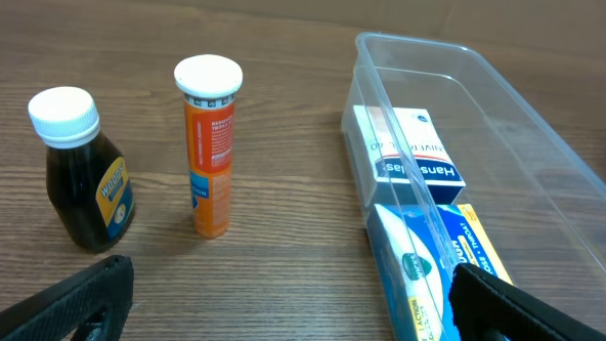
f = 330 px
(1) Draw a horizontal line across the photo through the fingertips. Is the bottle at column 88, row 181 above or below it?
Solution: Above.
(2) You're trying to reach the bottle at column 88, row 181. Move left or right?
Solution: Left.
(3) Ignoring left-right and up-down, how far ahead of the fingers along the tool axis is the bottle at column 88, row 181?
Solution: About 94 millimetres.
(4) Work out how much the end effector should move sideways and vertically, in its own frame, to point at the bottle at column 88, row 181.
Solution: Left by 117 millimetres, down by 24 millimetres.
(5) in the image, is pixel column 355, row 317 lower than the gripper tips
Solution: Yes.
